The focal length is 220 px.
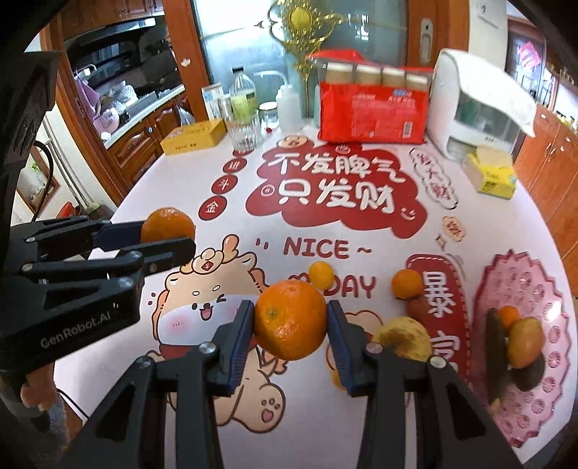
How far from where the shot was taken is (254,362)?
22.7cm

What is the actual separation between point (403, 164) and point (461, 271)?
0.266 m

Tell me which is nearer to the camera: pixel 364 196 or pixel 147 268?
pixel 147 268

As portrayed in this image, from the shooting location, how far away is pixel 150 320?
0.863 ft

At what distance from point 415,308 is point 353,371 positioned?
19.9 centimetres

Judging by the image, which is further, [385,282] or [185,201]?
[185,201]

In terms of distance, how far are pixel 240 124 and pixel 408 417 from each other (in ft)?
2.053

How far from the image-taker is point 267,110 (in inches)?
20.19

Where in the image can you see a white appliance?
[480, 119]

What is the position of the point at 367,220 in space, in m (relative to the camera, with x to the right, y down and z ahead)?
(0.122, -0.044, 0.330)

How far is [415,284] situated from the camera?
0.230 metres

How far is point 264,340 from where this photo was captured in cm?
10.3

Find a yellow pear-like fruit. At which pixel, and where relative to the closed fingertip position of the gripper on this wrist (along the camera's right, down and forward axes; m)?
(406,337), offset (0.108, 0.047, 0.044)

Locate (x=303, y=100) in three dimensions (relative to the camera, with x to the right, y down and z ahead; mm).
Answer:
(42, -447, 559)

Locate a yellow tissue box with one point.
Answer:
[491,174]

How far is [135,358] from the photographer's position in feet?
0.752

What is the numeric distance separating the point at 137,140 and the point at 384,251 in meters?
1.556

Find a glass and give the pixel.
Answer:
(247, 133)

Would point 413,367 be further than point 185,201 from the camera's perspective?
No

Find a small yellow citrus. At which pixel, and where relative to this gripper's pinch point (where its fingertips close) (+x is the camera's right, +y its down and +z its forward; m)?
[321,274], offset (0.037, -0.006, 0.129)

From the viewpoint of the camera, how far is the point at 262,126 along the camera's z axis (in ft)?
1.805

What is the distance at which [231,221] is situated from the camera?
1.164ft

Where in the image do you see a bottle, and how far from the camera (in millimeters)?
(242, 97), 468 millimeters
